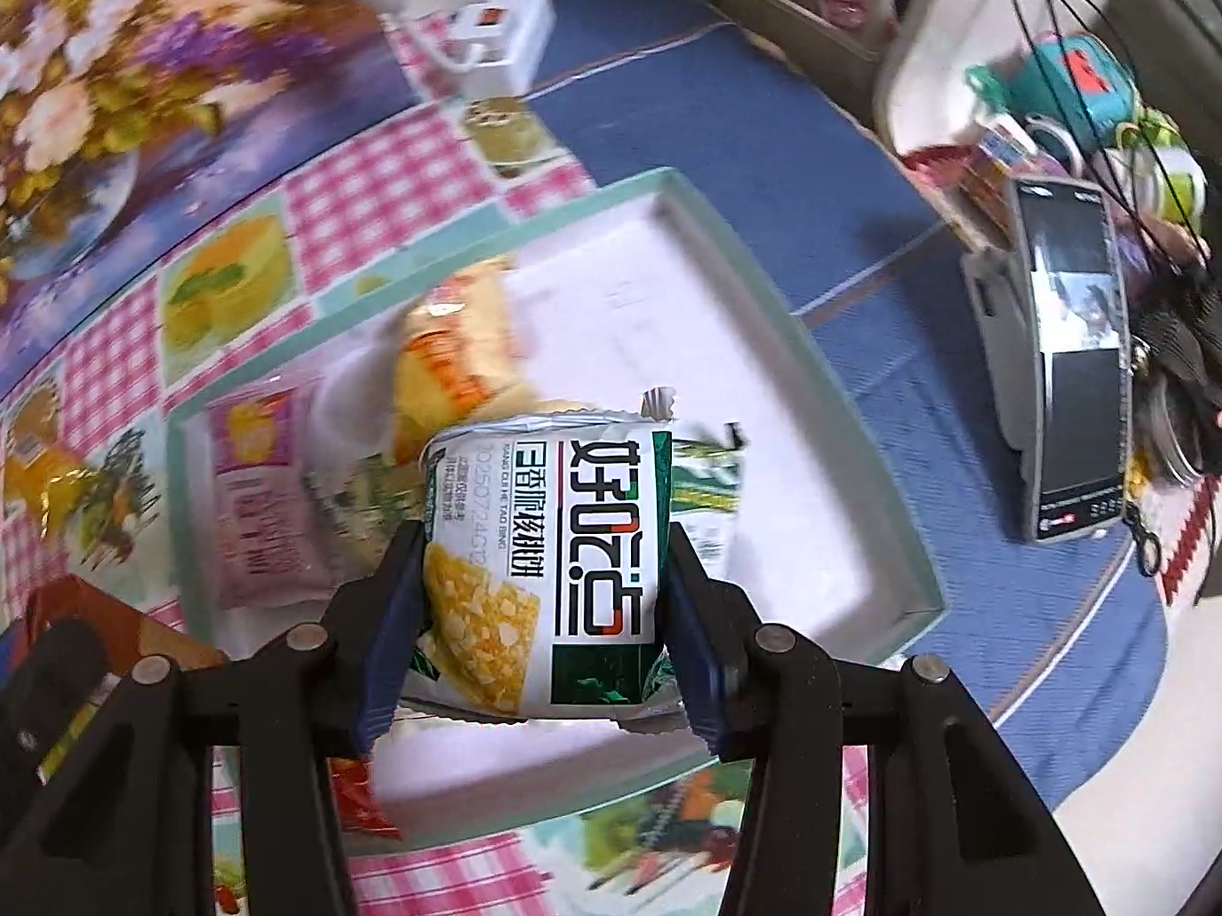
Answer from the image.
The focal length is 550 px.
Operator: For a viewer looking at a mirror reflection of this photo, which item sits on the right-hand side, the pink packet at (259,501) or the orange packet at (450,368)?
Robot: The pink packet.
Operator: Which of the green-and-white walnut-cake packet at (552,563) or the pink packet at (259,501) could a straight wire from the camera reach using the shorter length?
Robot: The green-and-white walnut-cake packet.
Operator: Looking from the camera, on which side of the pink packet at (259,501) would you find the orange packet at (450,368), right or left?
Robot: Right.
Operator: If each object's y is its pixel distance from the top edge of the image, which is nearer zero, the orange packet at (450,368) or the green-and-white walnut-cake packet at (552,563)?
Robot: The orange packet.
